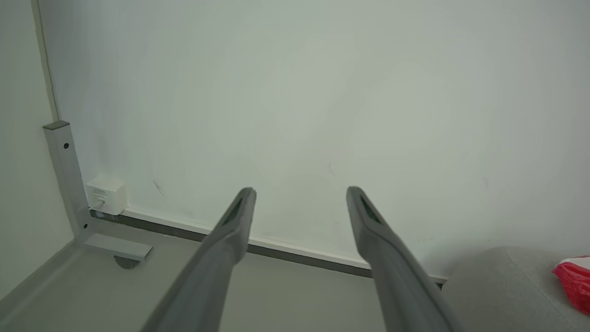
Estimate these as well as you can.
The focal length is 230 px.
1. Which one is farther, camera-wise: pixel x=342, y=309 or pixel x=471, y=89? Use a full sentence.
As for pixel x=342, y=309 and pixel x=471, y=89, the farther away is pixel x=342, y=309.
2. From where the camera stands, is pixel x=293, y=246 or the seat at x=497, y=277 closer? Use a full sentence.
Pixel x=293, y=246 and the seat at x=497, y=277 differ in depth, and the closer of them is the seat at x=497, y=277.
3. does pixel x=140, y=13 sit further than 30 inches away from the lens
No.
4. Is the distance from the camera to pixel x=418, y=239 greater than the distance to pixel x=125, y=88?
Yes.
